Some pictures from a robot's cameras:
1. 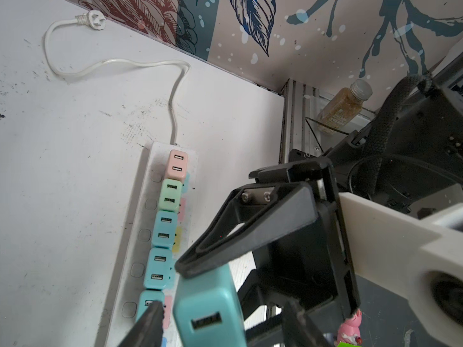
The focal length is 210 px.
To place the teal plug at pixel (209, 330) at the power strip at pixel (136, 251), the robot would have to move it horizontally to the left in the image.
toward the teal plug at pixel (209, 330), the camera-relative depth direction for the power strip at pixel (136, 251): closer
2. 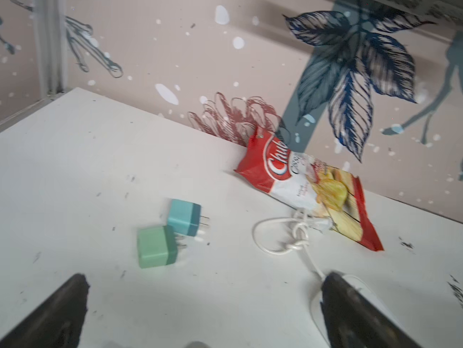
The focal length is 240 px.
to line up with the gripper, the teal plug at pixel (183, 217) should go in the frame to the right.
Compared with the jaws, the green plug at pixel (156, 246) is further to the left in the image.
